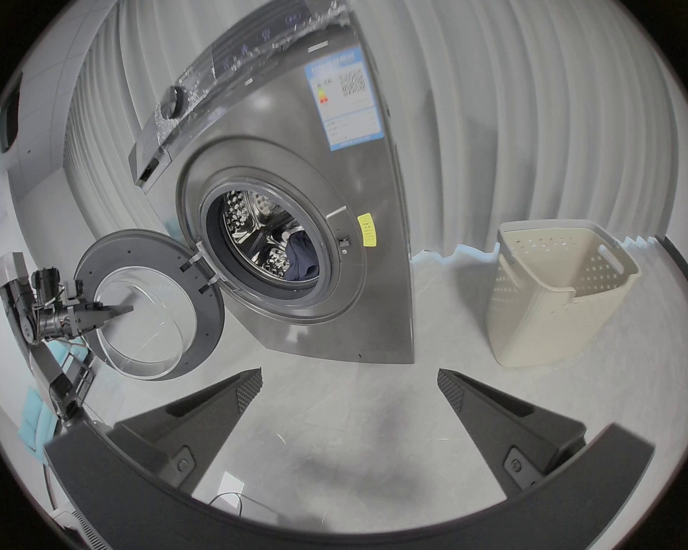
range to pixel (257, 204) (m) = 0.644
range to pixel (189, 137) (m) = 0.220
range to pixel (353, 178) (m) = 0.233
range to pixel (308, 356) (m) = 0.691
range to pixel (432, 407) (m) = 0.436
